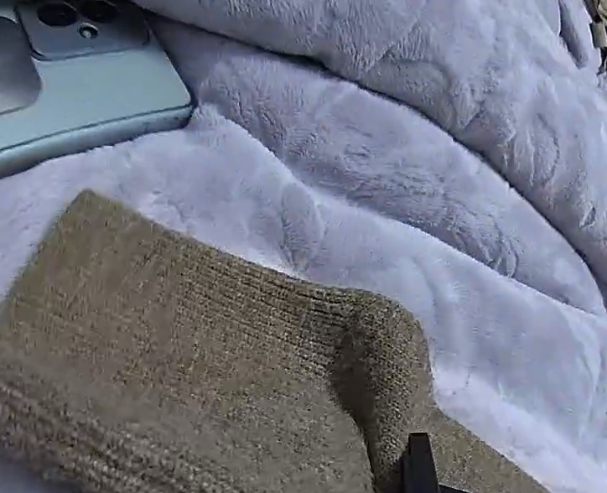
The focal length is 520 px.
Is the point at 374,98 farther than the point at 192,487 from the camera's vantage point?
Yes

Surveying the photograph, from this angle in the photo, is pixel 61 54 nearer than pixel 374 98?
Yes

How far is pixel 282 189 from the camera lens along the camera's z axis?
0.15 m

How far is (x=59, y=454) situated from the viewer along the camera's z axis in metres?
0.07

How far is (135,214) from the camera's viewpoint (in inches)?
5.00

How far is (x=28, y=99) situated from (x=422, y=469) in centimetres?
13.9

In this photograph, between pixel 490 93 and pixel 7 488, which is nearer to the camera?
pixel 7 488

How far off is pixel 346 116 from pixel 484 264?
73 millimetres

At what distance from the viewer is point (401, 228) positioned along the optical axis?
171mm

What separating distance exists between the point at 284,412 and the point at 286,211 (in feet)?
0.20

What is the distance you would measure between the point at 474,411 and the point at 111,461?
121 millimetres

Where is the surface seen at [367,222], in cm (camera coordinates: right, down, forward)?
(2.0, -0.8, 16.5)

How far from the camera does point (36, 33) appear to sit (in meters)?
0.14

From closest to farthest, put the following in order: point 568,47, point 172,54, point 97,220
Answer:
point 97,220 → point 172,54 → point 568,47

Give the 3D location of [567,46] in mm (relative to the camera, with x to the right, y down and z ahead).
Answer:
(380, -315, 664)

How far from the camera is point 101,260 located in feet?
0.38

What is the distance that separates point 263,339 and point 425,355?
0.04 metres

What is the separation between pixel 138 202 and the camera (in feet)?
0.43

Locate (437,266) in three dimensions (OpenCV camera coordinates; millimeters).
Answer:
(45, 6, 170)

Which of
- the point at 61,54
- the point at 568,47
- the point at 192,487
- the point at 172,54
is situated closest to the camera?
the point at 192,487

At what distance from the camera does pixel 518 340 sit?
0.578 feet

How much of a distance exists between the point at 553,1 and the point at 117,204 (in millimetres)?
726

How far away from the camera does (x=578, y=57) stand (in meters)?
0.67
